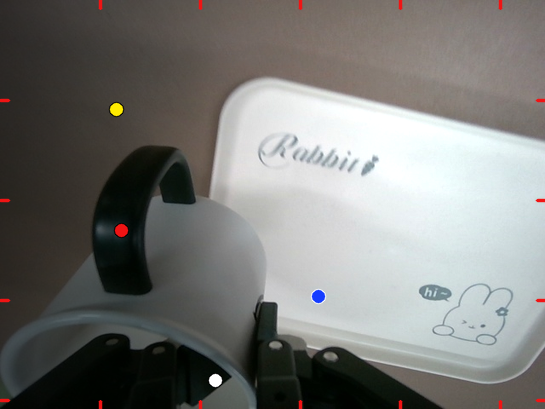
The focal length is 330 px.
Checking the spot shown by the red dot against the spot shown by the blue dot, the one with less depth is the spot shown by the red dot.
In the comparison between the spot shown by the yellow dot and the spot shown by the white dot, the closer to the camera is the spot shown by the white dot.
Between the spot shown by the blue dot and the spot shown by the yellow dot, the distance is 0.223 m.
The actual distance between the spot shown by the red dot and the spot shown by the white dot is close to 0.053 m.
